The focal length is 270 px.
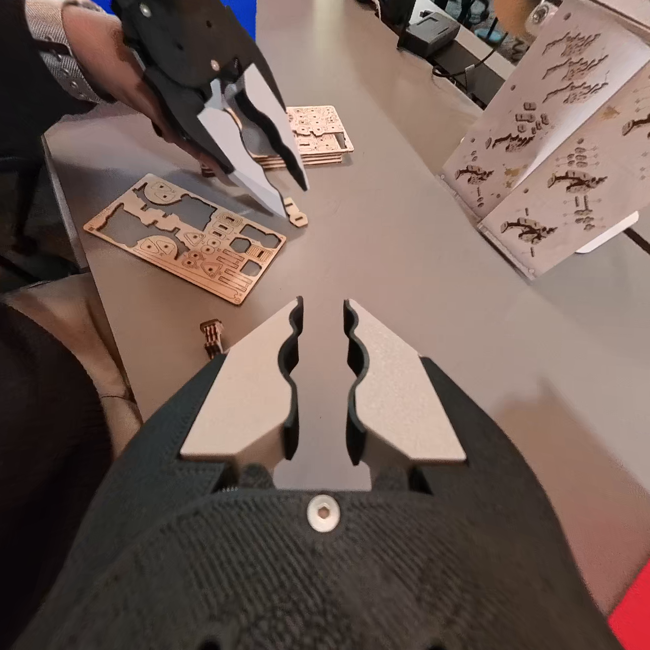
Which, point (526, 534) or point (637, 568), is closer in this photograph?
point (526, 534)

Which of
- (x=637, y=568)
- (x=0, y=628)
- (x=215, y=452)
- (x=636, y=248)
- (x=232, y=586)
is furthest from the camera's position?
(x=636, y=248)

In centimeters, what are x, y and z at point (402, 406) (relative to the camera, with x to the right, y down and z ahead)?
(2.2, 2.2, 7.6)

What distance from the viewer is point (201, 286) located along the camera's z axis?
0.808 ft

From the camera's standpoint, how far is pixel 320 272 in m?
0.272

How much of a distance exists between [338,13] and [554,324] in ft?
2.155

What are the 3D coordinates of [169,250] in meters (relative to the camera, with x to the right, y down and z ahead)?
(-0.146, -0.071, 0.257)

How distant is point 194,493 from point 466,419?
0.219 feet

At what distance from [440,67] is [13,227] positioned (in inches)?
53.04

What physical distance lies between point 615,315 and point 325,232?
331 mm

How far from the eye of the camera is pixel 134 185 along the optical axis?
11.11 inches

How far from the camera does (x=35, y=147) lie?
27.7cm

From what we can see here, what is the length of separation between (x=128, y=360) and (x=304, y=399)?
14.2 centimetres

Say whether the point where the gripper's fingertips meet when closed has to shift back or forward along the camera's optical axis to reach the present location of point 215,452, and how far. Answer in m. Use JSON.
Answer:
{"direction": "back", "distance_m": 0.089}

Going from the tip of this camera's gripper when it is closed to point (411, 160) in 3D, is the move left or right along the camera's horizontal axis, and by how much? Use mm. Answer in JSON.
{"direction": "right", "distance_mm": 114}

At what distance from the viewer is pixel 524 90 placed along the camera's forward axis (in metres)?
0.265

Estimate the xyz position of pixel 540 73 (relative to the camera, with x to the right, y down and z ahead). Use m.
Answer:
(0.200, -0.233, 0.253)

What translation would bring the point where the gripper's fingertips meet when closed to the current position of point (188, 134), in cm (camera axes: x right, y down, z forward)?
(-9.7, -12.1, 4.2)

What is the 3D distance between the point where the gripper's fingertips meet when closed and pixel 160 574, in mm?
125

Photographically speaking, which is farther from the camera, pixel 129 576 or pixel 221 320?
pixel 221 320

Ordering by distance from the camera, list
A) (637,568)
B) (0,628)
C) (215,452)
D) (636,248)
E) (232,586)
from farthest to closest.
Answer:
1. (636,248)
2. (637,568)
3. (0,628)
4. (215,452)
5. (232,586)

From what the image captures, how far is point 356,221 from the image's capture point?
30.6 cm

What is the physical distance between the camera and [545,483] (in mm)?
217

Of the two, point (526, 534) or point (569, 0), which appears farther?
point (569, 0)

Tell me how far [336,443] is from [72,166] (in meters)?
0.380

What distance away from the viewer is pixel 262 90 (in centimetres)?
22.4

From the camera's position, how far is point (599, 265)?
12.90 inches
